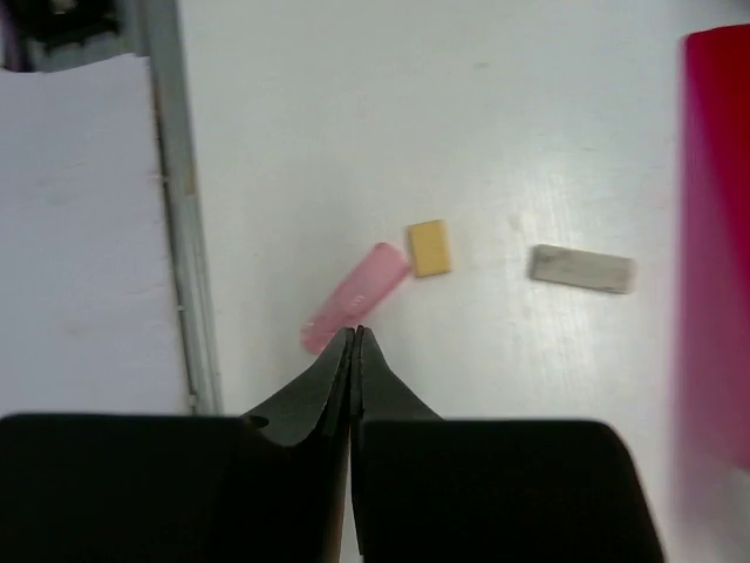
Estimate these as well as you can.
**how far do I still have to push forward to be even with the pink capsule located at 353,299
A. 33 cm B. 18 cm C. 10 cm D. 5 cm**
C

